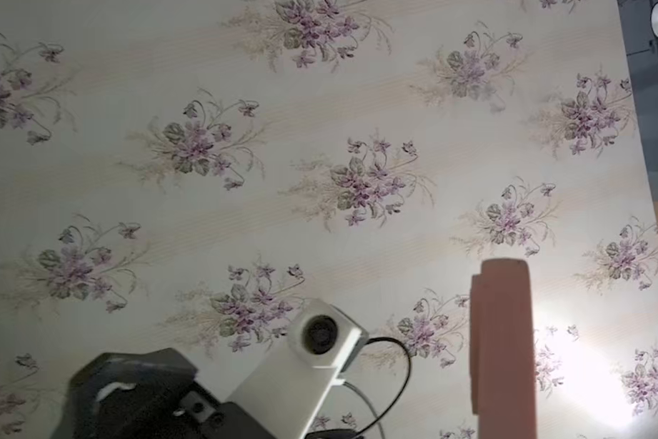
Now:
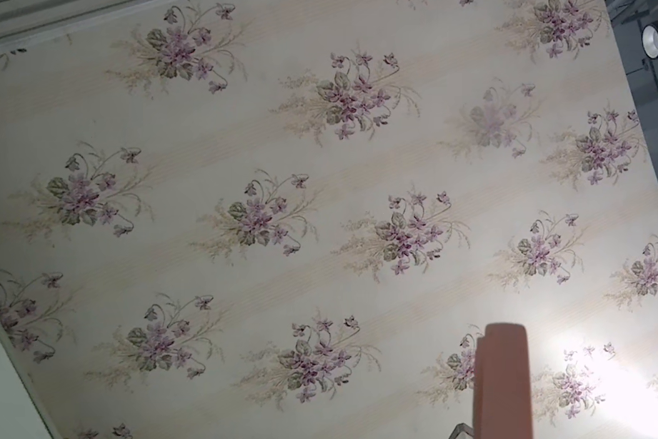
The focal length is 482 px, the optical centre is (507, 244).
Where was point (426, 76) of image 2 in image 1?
[402, 9]
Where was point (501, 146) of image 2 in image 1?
[479, 99]
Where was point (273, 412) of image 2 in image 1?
[202, 358]
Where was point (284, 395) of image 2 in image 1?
[215, 342]
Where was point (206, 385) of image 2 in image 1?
[126, 321]
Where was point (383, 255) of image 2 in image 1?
[336, 203]
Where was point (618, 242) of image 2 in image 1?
[595, 219]
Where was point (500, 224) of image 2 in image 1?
[469, 184]
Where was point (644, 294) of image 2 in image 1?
[616, 278]
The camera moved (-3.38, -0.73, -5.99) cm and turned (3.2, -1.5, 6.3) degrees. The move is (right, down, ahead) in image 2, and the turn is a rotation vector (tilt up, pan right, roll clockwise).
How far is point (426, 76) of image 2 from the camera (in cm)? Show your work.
Match in image 1: (402, 9)
Lens distortion: small, but non-square pixels can throw off triangulation
Depth by eye: about 75.4 cm
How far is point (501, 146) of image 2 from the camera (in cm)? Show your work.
Match in image 1: (479, 99)
Lens distortion: small, but non-square pixels can throw off triangulation
Depth by eye: about 79.5 cm
